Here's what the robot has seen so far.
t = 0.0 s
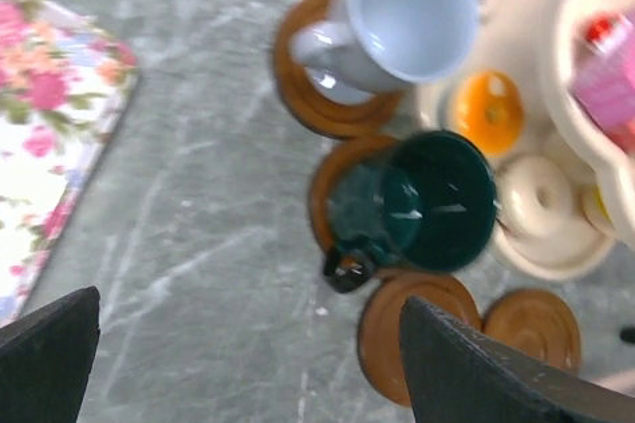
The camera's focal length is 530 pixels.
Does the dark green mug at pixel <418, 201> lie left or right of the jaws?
Right.
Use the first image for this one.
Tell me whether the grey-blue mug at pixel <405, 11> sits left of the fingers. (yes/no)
No.
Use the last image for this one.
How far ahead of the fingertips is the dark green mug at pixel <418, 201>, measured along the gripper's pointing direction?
19 centimeters.
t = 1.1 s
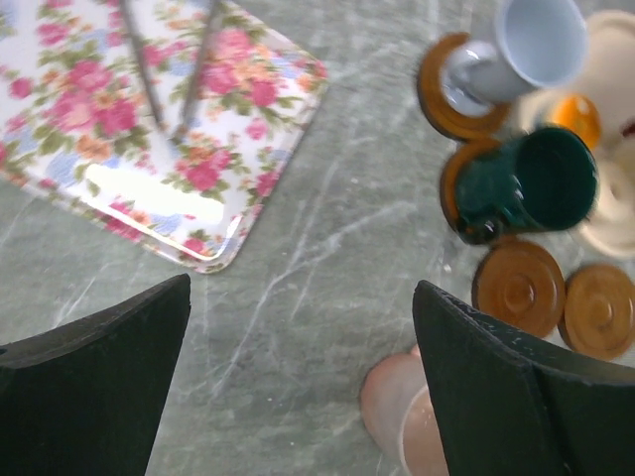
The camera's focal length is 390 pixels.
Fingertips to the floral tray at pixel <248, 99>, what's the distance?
24 centimeters.
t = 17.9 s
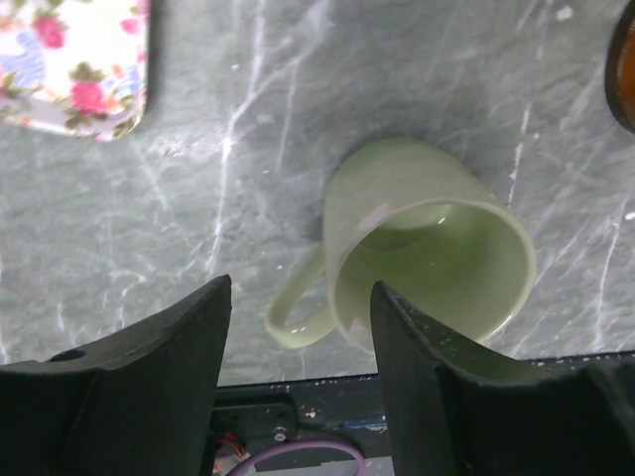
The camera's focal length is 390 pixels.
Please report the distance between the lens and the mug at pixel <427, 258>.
23 centimeters.
